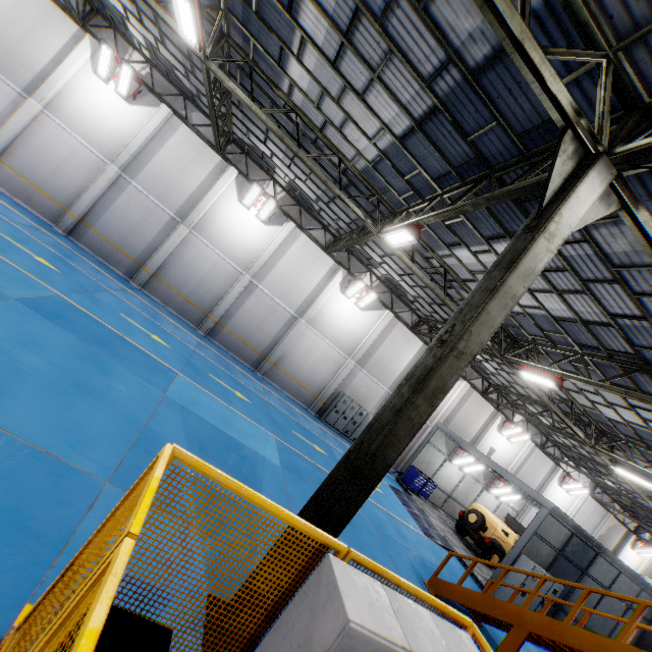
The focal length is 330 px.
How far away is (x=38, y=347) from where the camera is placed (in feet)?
21.7

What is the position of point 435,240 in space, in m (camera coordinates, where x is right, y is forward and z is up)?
(3.98, 11.84, 3.09)

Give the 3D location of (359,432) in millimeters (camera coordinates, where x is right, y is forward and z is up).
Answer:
(2087, 20547, -6710)

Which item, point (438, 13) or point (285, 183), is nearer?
point (438, 13)

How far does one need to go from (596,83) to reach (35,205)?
20.7 meters

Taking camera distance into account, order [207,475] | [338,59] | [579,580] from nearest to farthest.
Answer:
[207,475]
[338,59]
[579,580]

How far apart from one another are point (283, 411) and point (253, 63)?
13566mm

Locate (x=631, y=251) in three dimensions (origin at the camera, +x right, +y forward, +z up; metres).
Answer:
(6.34, 6.77, 1.56)

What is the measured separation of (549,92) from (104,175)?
59.8 feet

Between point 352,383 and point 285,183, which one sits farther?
point 352,383

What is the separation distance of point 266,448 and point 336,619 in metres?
8.27

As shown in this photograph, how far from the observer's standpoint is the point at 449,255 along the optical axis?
11883 millimetres

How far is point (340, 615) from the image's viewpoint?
2.46 m

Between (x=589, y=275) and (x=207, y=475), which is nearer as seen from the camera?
(x=207, y=475)

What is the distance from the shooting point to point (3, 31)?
46.6 feet

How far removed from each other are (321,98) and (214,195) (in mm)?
9483

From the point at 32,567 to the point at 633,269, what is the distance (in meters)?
11.0

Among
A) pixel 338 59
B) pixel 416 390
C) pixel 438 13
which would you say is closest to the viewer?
pixel 416 390

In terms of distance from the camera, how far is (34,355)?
6.32m

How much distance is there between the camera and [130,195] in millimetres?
16250

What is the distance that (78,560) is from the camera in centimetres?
244

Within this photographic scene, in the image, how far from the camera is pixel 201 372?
1233 centimetres

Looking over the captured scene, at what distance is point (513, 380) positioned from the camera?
19141 millimetres
